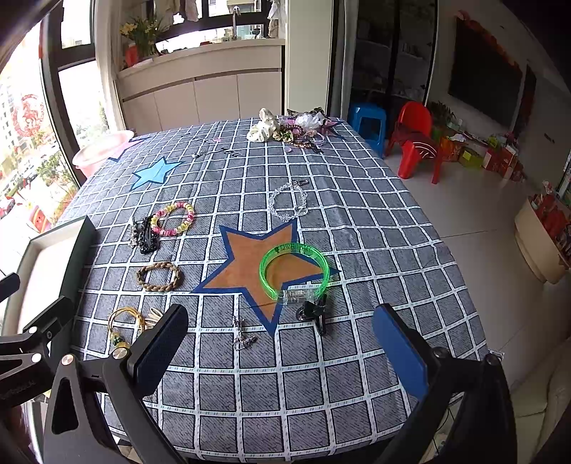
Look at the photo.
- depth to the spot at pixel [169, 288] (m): 0.223
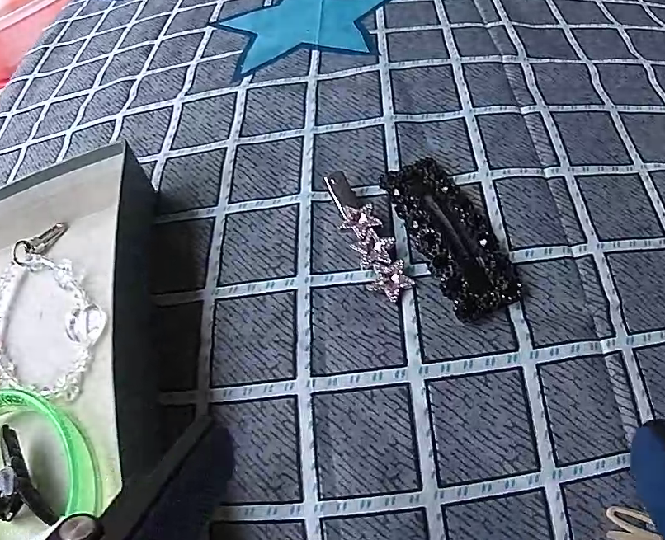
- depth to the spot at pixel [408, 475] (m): 0.153
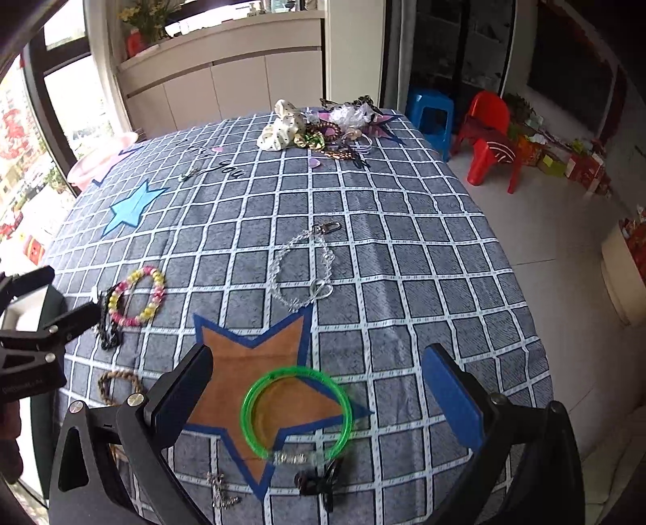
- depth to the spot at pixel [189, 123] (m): 1.091
